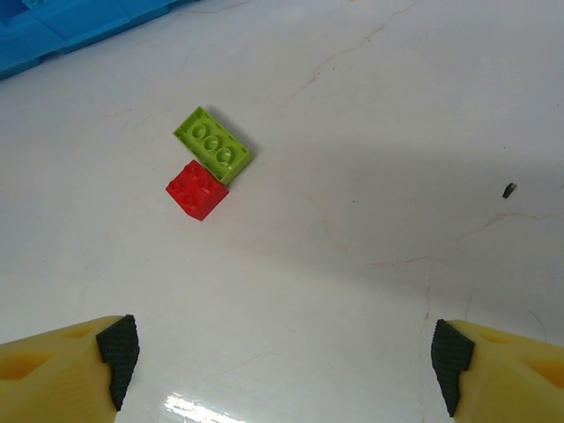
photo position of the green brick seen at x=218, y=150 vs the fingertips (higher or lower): Higher
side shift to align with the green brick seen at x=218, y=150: Left 5.1 cm
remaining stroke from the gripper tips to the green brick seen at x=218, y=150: 18.7 cm
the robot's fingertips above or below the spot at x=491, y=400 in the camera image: Above
